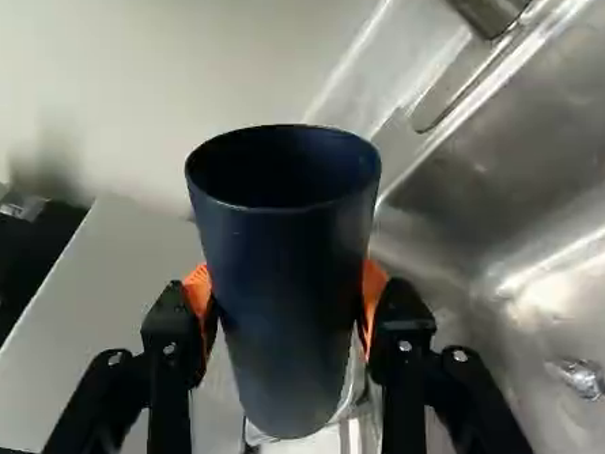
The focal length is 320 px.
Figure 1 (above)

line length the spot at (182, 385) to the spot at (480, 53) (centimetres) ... 36.5
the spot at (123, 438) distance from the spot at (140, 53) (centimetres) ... 46.2
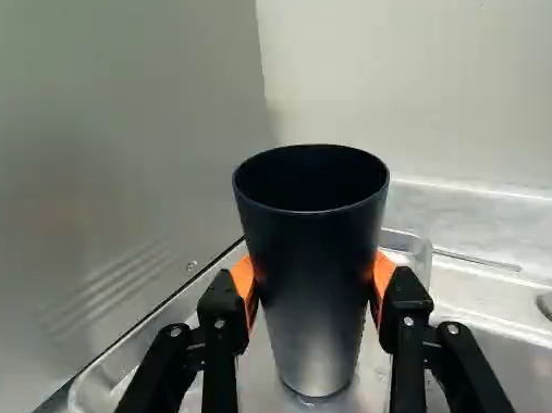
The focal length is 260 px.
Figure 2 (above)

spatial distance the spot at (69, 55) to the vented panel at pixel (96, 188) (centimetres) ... 8.7
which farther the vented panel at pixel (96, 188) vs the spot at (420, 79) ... spot at (420, 79)
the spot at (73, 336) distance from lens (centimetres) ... 21.2
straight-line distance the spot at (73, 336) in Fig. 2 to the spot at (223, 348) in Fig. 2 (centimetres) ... 16.5
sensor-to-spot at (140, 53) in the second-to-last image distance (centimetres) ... 41.9
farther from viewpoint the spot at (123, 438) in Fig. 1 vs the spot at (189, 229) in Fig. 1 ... spot at (189, 229) in Fig. 1
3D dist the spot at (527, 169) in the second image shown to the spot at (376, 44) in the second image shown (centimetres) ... 24.4
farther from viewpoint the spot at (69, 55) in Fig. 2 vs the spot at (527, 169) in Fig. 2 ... spot at (527, 169) in Fig. 2
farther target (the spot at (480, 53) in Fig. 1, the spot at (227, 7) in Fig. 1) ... spot at (227, 7) in Fig. 1
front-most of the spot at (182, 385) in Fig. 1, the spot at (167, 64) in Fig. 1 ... spot at (182, 385) in Fig. 1
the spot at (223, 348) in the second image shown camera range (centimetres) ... 11.5
